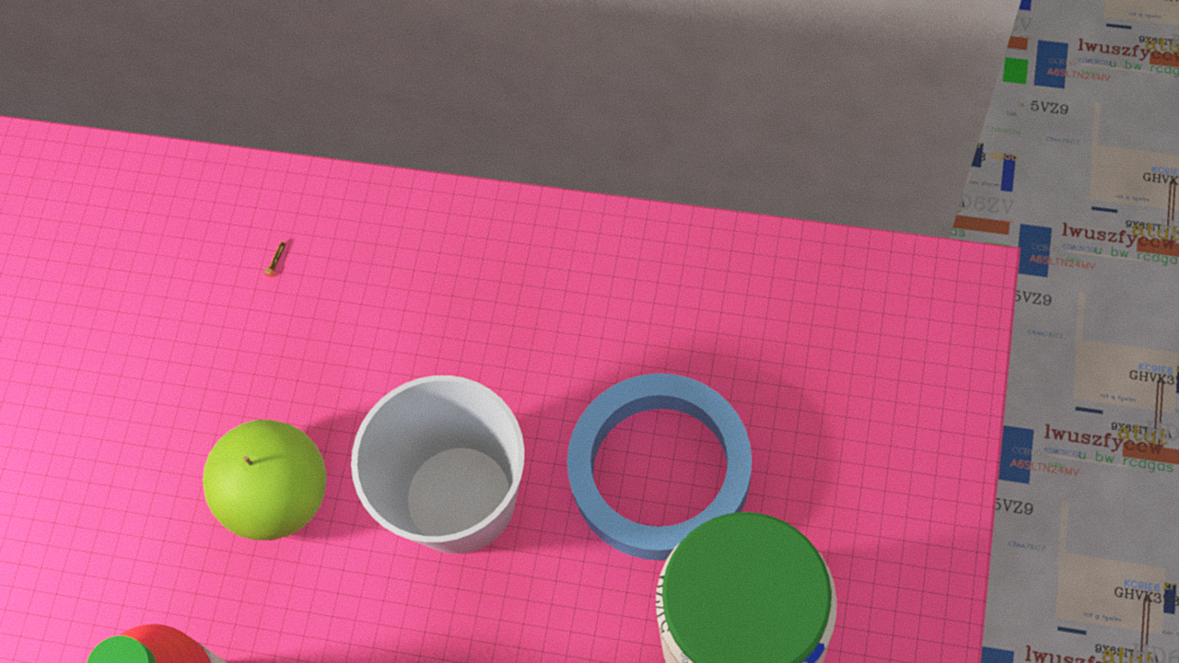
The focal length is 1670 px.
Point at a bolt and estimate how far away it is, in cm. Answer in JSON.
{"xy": [274, 260], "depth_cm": 101.0}
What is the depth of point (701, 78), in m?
1.505
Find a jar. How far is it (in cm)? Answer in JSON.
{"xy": [745, 594], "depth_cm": 79.8}
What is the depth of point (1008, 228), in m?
1.815
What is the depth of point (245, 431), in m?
0.915
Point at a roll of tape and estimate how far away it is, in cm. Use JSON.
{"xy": [632, 403], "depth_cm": 94.4}
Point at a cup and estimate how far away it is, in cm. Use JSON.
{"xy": [440, 463], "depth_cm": 95.5}
